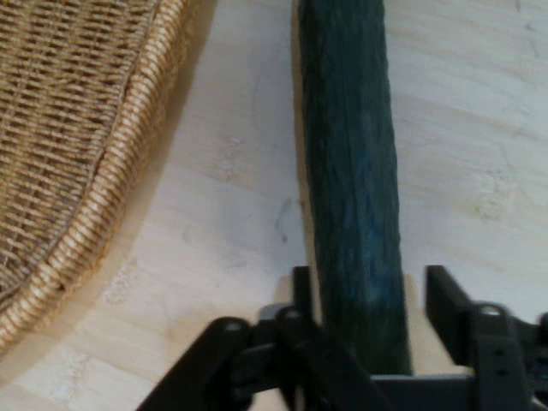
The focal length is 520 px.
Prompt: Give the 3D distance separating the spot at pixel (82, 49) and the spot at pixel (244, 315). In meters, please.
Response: It comes to 0.160 meters.

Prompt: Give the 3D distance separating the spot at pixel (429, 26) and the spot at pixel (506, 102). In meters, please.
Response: It comes to 0.053 meters.

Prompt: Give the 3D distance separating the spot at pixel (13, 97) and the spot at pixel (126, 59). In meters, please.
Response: It comes to 0.060 meters.

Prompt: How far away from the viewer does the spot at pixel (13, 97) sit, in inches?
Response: I'd say 10.4 inches.

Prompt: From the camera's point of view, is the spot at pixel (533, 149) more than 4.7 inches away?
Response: yes

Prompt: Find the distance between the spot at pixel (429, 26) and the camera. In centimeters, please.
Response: Somewhere near 25.9 centimeters.

